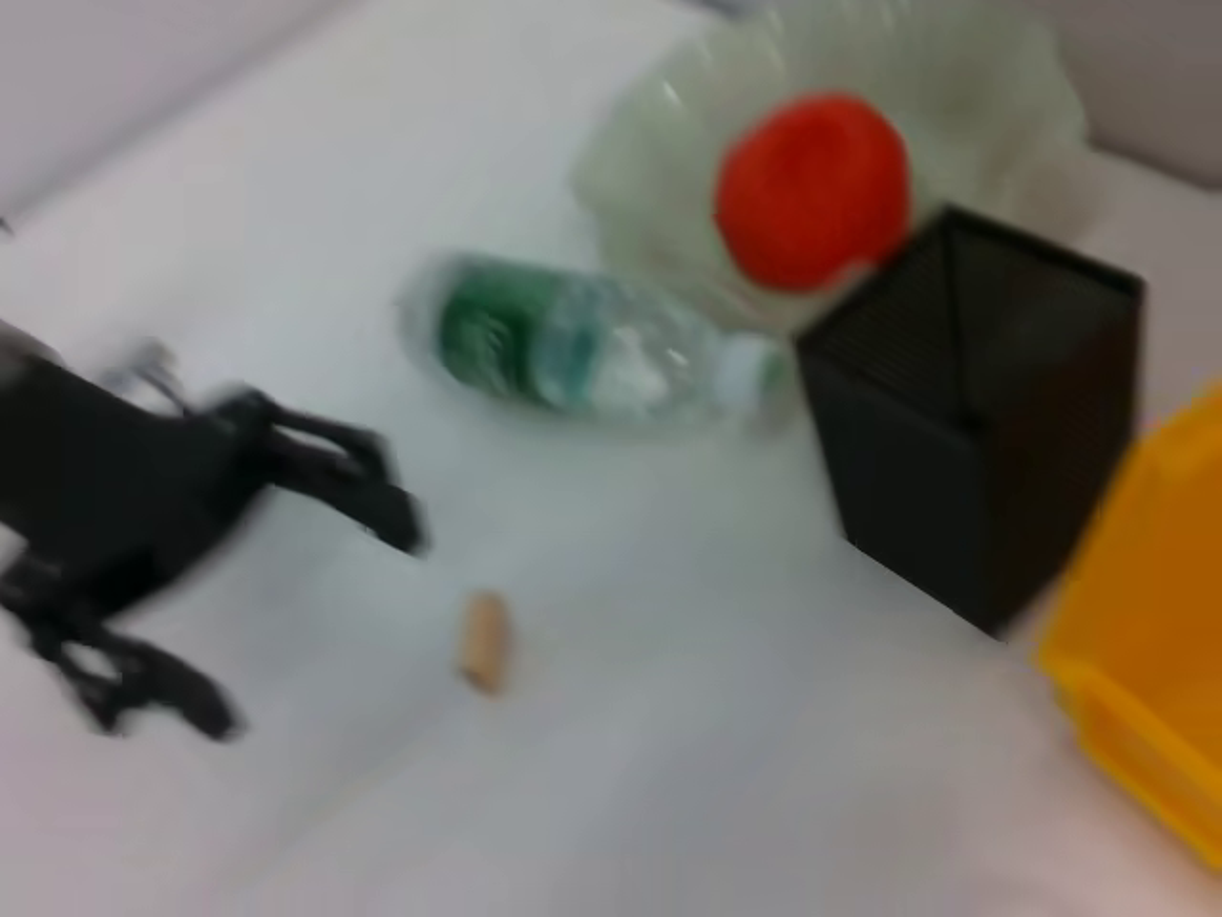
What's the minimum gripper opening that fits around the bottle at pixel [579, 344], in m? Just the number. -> 0.060
